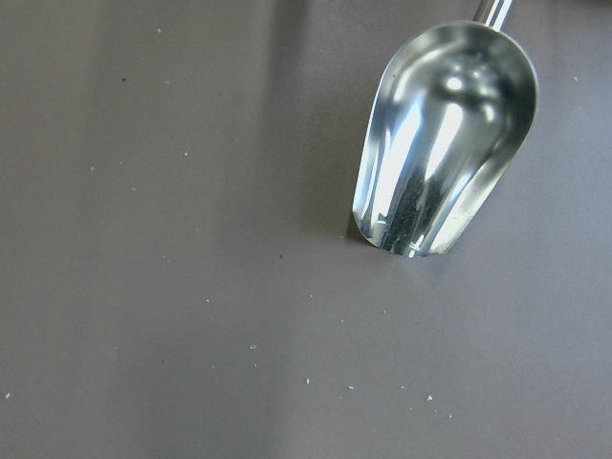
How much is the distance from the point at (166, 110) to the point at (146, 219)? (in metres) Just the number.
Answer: 0.073
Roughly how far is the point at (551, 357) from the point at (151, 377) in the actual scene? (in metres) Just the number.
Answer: 0.251
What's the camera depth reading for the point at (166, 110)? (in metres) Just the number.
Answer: 0.289
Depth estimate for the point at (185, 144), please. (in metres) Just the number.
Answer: 0.287
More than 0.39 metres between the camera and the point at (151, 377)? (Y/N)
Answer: N.
